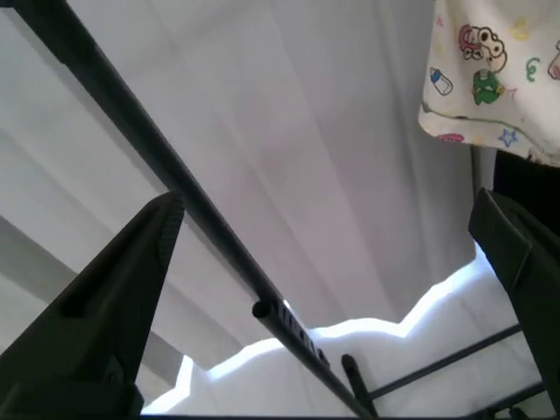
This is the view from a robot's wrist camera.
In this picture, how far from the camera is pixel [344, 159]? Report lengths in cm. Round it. It's 71 centimetres away.
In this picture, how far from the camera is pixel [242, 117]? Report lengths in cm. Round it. It's 63 centimetres away.
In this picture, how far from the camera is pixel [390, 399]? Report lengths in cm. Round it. It's 98 centimetres away.
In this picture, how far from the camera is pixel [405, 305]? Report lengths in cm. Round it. It's 104 centimetres away.
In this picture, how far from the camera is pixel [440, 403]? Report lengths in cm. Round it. It's 94 centimetres away.
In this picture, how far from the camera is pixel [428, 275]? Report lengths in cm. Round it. It's 99 centimetres away.
